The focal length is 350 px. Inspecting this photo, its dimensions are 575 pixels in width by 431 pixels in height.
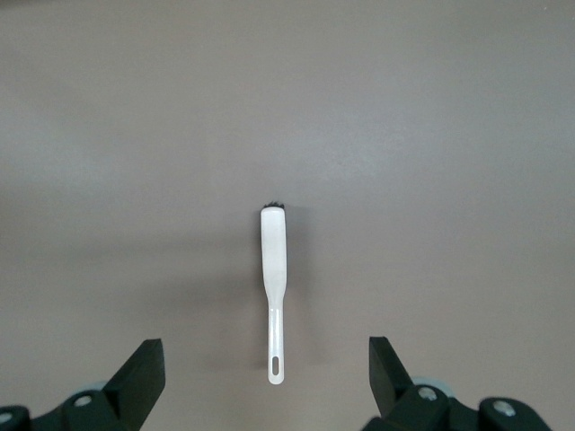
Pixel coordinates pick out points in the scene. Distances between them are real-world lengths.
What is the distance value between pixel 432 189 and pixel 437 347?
0.922 feet

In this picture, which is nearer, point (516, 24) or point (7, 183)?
point (516, 24)

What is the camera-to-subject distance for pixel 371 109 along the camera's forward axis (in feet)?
1.899

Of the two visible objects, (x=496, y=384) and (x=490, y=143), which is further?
(x=496, y=384)

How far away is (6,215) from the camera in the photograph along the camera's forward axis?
0.611 metres

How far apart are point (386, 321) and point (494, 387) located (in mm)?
232

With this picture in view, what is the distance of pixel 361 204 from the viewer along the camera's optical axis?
594mm

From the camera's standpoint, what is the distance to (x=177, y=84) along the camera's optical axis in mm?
582

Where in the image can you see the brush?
(274, 270)

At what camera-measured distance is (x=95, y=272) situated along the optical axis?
615 mm

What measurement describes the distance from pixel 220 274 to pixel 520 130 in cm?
56.5

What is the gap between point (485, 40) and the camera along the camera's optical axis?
564 mm

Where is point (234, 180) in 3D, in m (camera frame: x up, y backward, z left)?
(0.061, -0.595, 0.095)

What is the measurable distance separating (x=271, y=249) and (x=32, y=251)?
435 mm

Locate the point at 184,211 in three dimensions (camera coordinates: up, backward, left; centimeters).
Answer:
(0.9, -60.2, 18.2)

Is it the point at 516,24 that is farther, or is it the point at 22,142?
the point at 22,142

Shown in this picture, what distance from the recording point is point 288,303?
0.613 m

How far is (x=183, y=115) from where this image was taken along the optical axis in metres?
0.586
